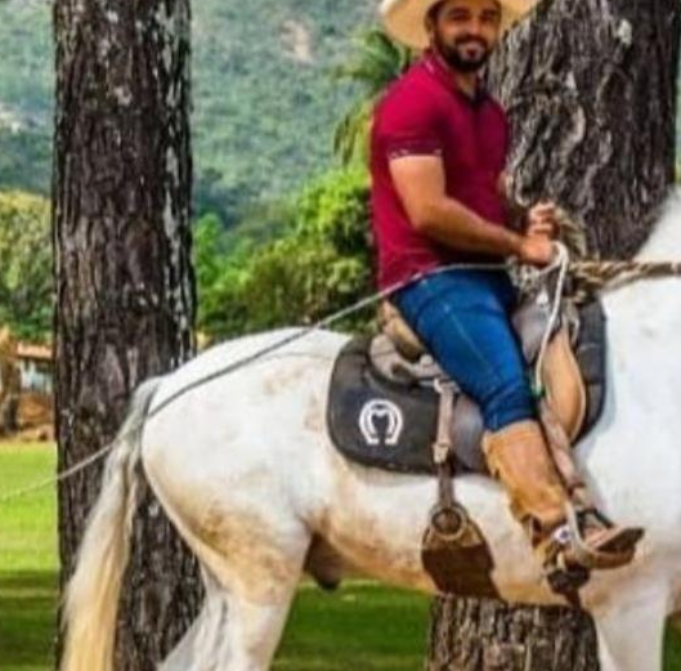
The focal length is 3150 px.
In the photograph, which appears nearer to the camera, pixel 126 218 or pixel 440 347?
pixel 440 347

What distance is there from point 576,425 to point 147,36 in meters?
4.61

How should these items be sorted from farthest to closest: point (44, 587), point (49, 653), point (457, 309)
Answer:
1. point (44, 587)
2. point (49, 653)
3. point (457, 309)

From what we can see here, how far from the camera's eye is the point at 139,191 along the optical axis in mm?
13490

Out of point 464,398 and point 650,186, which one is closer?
point 464,398

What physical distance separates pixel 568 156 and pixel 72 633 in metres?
2.58

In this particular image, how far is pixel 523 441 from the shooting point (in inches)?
371

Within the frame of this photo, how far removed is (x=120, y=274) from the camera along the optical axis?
13462mm

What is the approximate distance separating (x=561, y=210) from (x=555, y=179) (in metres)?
1.44

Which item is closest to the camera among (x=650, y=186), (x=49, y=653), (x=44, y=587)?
(x=650, y=186)

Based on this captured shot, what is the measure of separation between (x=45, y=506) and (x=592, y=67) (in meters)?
47.3

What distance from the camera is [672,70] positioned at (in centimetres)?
1176

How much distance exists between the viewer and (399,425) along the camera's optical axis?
9.82m

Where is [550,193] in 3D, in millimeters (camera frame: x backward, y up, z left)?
(-11450, 513, -760)

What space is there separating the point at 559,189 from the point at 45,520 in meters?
42.6

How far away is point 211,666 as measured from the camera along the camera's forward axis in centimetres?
1042

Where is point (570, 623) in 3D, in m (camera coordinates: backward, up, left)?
(-11.41, -1.04, -0.83)

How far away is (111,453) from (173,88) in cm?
343

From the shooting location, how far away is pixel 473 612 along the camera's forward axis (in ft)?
37.7

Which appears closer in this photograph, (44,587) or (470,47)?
(470,47)

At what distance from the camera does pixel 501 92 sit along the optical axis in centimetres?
1165

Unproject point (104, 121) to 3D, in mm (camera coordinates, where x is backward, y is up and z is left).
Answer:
(-13486, 917, 1010)

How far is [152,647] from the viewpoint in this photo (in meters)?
13.4
